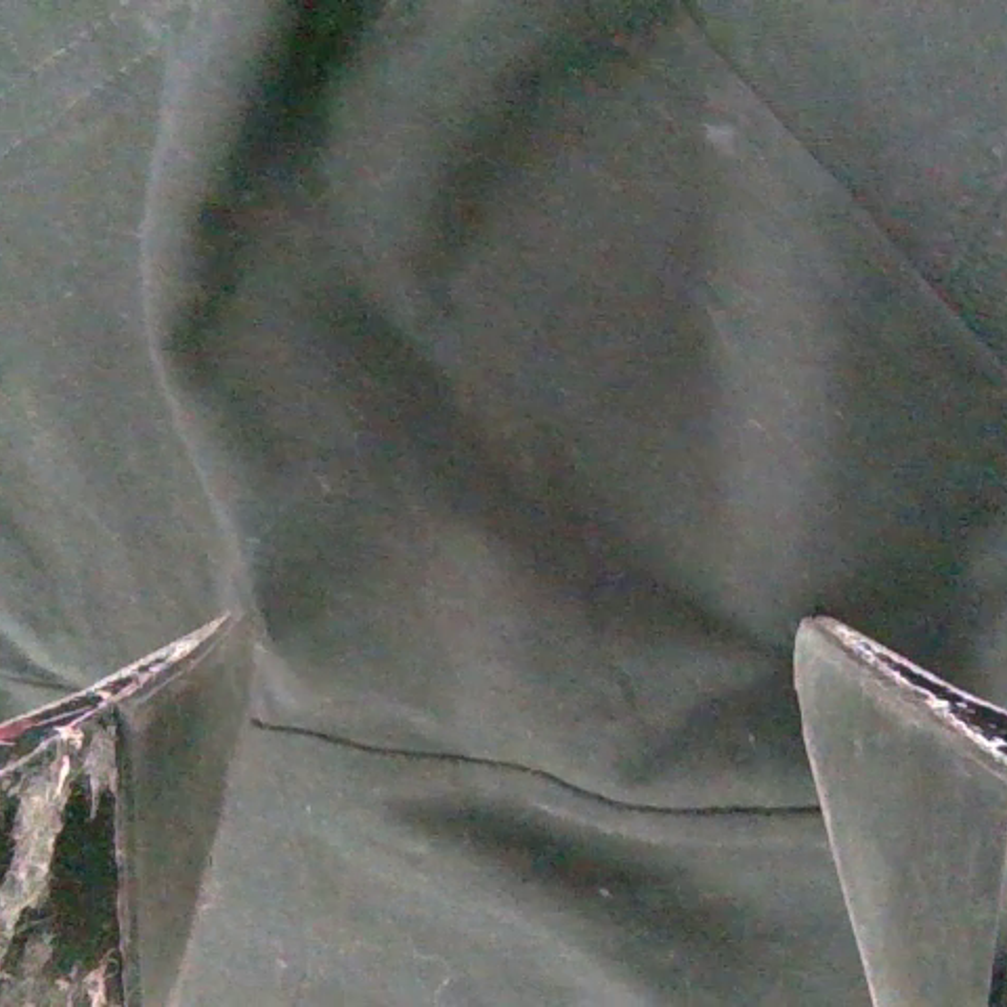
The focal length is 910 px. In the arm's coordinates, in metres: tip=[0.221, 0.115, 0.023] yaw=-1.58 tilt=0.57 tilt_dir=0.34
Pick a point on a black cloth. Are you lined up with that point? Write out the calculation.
Black cloth: at (544, 340)
Spot straight below the gripper: (536, 611)
Error right in the picture ~ 0.001 m
Error up in the picture ~ 0.047 m
Picture right, in the arm's axes = (cos(yaw), sin(yaw)) = (cos(-1.58), sin(-1.58)) = (-0.009, -1.000)
Picture up, in the arm's axes = (-sin(yaw), cos(yaw)) = (1.000, -0.009)
Move = error right * picture right + error up * picture up = 0.001 * (-0.009, -1.000) + 0.047 * (1.000, -0.009) = (0.047, -0.001) m
Goal = tip + move = (0.221, 0.115) + (0.047, -0.001) = (0.268, 0.114) m
Length of the move = sqrt(0.047**2 + (-0.001)**2) = 0.047 m
Lined up (within 0.02 m)? 0.047 >= 0.02, so no
